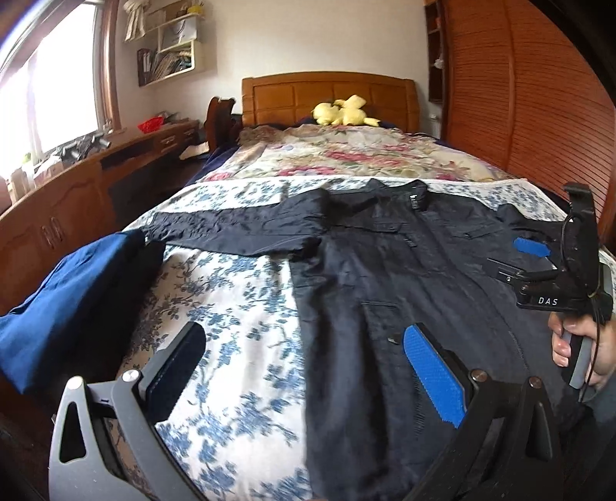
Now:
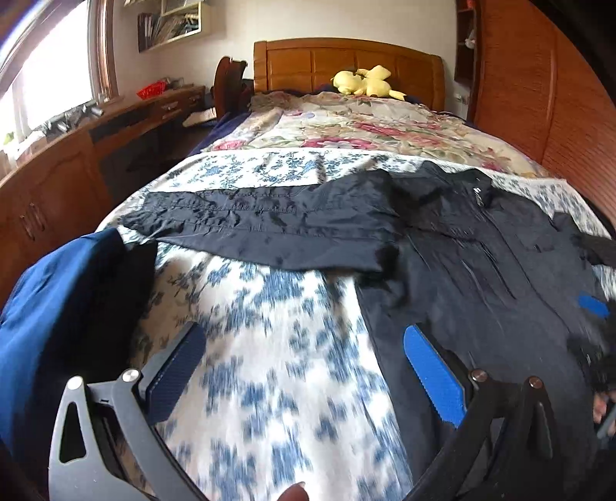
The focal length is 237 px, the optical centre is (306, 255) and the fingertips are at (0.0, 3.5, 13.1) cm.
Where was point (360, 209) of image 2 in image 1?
[299, 215]
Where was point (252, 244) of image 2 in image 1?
[227, 242]
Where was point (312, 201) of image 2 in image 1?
[270, 214]
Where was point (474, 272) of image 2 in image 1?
[387, 253]
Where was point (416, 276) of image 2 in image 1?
[330, 254]
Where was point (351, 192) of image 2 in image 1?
[296, 206]
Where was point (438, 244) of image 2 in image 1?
[358, 236]
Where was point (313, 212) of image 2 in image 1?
[270, 221]
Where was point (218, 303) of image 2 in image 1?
[202, 275]
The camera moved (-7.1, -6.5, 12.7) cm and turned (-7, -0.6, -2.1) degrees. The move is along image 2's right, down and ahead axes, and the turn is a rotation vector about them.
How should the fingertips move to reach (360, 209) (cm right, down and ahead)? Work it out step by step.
In image 1: (299, 215)
Lens distortion: small
Without the rotation = (299, 215) rotated by (7, 0.6, 2.1) degrees = (303, 184)
Shift in x = 303 - 360 = -57 px
Pixels from centre = 303 - 306 = -3 px
Depth = (focal length × move right - pixels from centre × move ahead) / shift = (237 × (-7.1) - (-3) × 12.7) / (-57) = (-1682.7 - (-38.1)) / (-57) = -1644.6 / (-57) = 28.9 cm
Right of the camera ≈ 6.8 cm
Down from the camera ≈ -5.9 cm
Offset = (right, down, depth) - fingertips = (6.8, -5.9, 28.9) - (0.0, 3.5, 13.1) = (6.8, -9.4, 15.8) cm
If I closed now, would that point be between the fingertips? no
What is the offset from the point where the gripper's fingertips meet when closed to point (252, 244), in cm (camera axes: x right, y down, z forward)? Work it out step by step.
In image 1: (227, 242)
Lens distortion: small
Without the rotation = (227, 242) rotated by (7, 0.6, 2.1) degrees = (230, 210)
Shift in y = 210 - 244 = -34 px
Pixels from centre = 210 - 255 = -45 px
Depth = (focal length × move down - pixels from centre × move ahead) / shift = (237 × (-6.5) - (-45) × 12.7) / (-34) = (-1540.5 - (-571.5)) / (-34) = -969 / (-34) = 28.5 cm
Right of the camera = (x - centre x) × depth / focal length = (252 - 306) × 28.5 / 237 = -6.5 cm
Down from the camera = (y - centre y) × depth / focal length = (244 - 255) × 28.5 / 237 = -1.3 cm
Offset = (right, down, depth) - fingertips = (-6.5, -1.3, 28.5) - (0.0, 3.5, 13.1) = (-6.5, -4.8, 15.4) cm
If I closed now, would that point be between the fingertips? no
